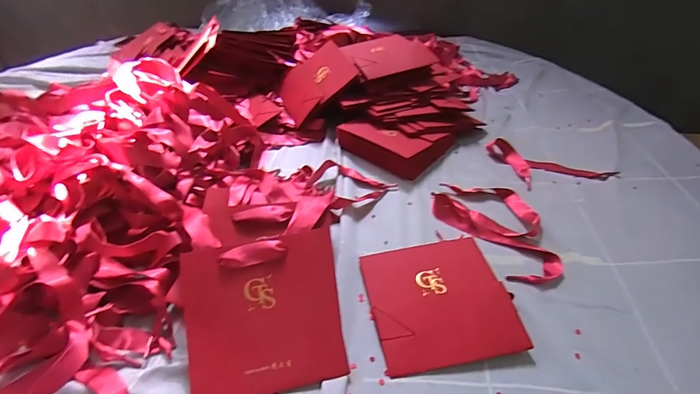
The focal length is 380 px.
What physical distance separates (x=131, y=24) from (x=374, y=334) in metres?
1.33

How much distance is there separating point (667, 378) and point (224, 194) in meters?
0.48

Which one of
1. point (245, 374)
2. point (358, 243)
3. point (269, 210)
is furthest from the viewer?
point (358, 243)

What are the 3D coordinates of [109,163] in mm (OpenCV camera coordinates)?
(-283, -39, 436)

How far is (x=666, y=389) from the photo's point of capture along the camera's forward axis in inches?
13.48

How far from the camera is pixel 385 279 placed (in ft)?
1.36

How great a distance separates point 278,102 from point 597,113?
0.61 meters

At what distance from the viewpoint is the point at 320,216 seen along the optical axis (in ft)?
1.31

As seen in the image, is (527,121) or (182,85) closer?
(182,85)

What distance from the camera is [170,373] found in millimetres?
327

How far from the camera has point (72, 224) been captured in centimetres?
39.0

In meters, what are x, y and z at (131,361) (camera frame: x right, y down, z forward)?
(-0.204, 0.154, 0.341)

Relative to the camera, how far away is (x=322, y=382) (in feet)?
1.07

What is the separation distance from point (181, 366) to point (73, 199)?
227 millimetres

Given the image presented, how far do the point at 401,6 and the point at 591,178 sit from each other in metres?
1.08

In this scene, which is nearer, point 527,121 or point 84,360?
point 84,360

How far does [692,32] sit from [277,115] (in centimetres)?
144.3

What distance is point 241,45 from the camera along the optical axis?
752 mm

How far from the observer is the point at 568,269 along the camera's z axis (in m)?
0.44

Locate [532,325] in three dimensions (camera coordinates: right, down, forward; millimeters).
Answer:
(187, 133, 387)

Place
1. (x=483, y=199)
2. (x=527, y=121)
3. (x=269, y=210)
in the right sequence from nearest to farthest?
(x=269, y=210), (x=483, y=199), (x=527, y=121)

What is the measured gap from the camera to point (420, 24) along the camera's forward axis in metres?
1.46

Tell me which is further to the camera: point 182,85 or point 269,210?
point 182,85
